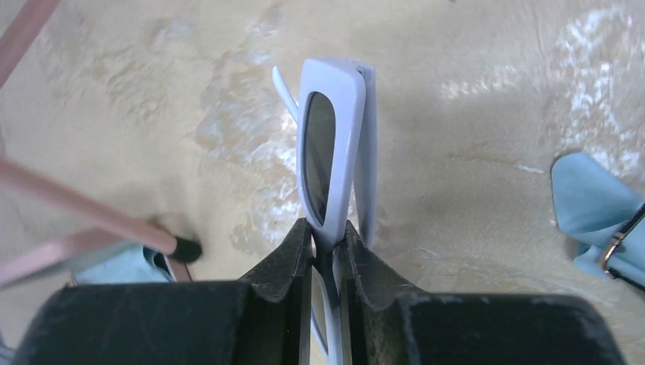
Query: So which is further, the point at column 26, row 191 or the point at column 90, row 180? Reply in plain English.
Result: The point at column 90, row 180 is the more distant one.
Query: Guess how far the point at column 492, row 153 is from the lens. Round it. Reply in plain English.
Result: Its depth is about 17 cm.
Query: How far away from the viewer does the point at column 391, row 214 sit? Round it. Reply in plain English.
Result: That's 20 cm.
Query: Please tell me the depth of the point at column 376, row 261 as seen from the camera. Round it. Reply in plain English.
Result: The camera is 9 cm from the point at column 376, row 261.
